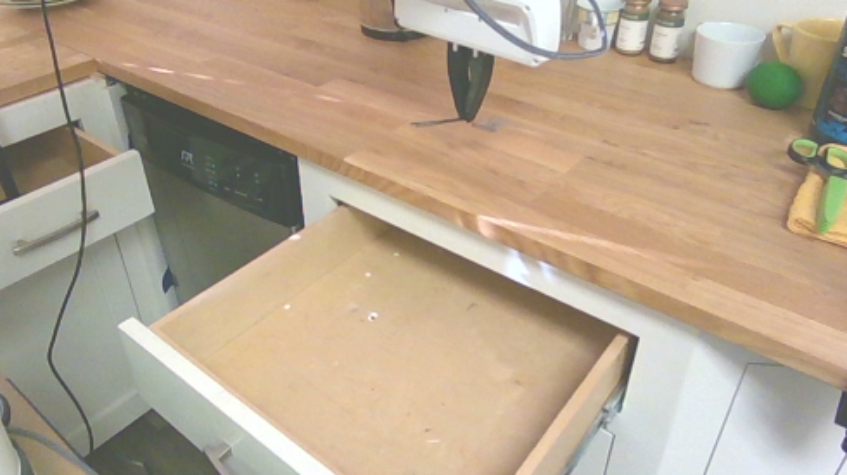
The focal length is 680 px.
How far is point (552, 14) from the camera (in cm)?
67.9
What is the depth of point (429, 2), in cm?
75.6
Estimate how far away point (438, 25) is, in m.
0.761
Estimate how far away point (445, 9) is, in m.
0.745
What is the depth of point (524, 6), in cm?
66.9
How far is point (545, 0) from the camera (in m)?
0.667
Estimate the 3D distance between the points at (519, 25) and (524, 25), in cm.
0.6
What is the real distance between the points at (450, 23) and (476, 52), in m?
0.043
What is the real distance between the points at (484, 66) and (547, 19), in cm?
10.5
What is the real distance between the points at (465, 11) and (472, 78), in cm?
8.0
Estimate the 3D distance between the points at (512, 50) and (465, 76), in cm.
8.5
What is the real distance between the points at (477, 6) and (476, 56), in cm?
5.9
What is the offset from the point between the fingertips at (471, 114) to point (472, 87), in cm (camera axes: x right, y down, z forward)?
-0.2, -2.8, -3.7
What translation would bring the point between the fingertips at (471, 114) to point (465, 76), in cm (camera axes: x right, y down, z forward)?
-1.0, -4.0, -3.3
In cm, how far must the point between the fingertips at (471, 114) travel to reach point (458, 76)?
5.3
